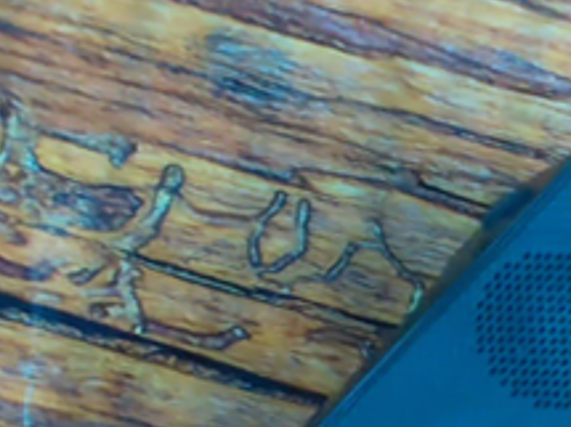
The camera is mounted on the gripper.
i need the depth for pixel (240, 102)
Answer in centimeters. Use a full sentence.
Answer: In this image, the depth of pixel (240, 102) is roughly 36.9 cm.
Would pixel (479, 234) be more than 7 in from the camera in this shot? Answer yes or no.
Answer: yes
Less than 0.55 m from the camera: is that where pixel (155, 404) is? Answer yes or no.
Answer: yes
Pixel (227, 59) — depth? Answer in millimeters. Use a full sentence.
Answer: Pixel (227, 59) sits 368 mm from the camera.
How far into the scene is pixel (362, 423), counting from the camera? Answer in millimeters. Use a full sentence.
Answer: From the lens, pixel (362, 423) is about 324 mm away.
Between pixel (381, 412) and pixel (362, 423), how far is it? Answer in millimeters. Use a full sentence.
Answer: Pixel (381, 412) lies at a distance from pixel (362, 423) of about 6 mm.
